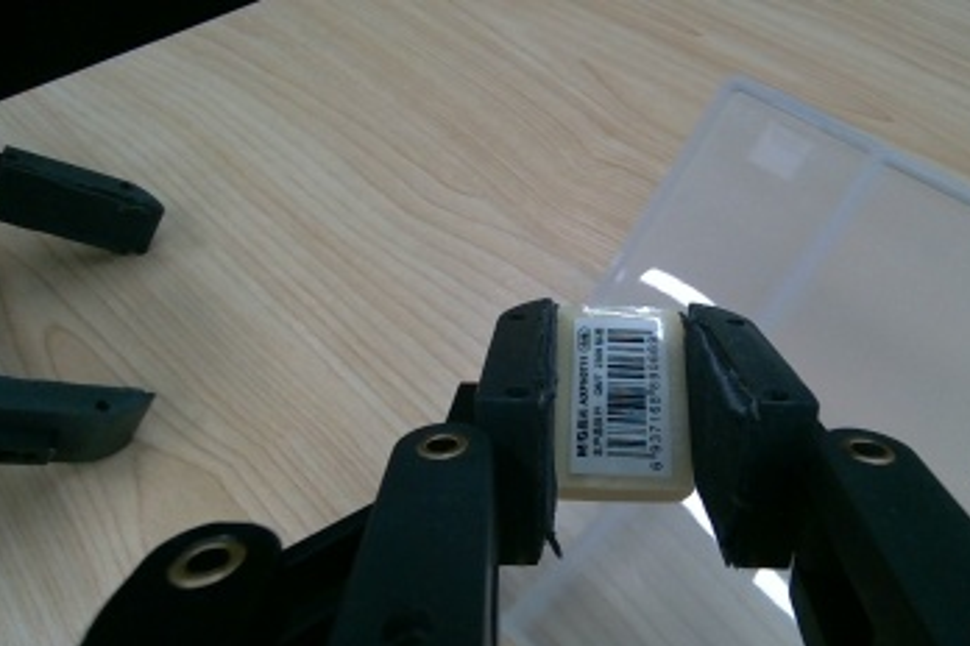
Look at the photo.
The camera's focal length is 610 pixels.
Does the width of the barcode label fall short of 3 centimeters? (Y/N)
Y.

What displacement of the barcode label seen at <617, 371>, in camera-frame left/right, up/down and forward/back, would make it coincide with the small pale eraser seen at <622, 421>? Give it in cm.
0.1 centimeters right, then 0.7 centimeters down, then 0.4 centimeters back.

